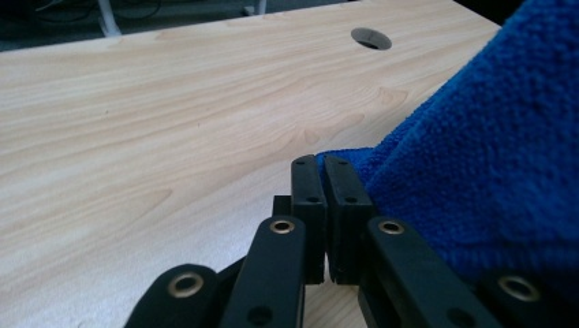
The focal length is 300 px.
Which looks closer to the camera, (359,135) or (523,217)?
(523,217)

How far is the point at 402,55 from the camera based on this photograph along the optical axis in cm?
33.4

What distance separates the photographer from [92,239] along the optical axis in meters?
0.15

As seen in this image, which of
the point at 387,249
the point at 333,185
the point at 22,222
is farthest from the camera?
the point at 22,222

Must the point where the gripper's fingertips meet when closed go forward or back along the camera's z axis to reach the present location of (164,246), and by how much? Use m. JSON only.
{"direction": "forward", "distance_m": 0.040}

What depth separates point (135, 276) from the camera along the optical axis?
0.14 metres

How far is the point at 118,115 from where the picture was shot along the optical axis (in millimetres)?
205

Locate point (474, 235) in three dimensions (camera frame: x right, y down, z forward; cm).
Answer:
(5.4, 2.1, 8.5)

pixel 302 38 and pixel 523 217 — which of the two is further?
pixel 302 38

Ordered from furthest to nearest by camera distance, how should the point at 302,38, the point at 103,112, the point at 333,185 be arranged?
the point at 302,38 > the point at 103,112 > the point at 333,185

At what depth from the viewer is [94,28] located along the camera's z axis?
132.7 centimetres

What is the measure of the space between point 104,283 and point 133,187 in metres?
0.05

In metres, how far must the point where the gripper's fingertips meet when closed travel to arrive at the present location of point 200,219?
0.08

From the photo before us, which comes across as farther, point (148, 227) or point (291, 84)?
point (291, 84)

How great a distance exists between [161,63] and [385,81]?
0.682 feet

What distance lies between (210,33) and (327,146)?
173mm

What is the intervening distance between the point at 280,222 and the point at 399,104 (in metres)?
0.23

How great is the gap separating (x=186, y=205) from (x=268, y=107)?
0.10 metres

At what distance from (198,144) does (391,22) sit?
1.048 ft

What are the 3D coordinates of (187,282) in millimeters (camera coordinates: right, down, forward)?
(-20, 23, 59)

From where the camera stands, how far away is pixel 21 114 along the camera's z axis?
191 mm

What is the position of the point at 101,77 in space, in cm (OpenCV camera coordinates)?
(-14.4, -6.7, 22.6)

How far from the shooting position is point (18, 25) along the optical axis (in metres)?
1.24

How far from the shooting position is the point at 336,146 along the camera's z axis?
223 millimetres

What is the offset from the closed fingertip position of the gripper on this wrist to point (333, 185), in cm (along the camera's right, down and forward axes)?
(0.3, -0.1, -2.8)

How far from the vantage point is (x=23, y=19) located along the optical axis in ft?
3.46

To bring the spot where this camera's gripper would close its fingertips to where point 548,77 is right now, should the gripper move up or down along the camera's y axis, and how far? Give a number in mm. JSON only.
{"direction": "up", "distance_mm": 27}
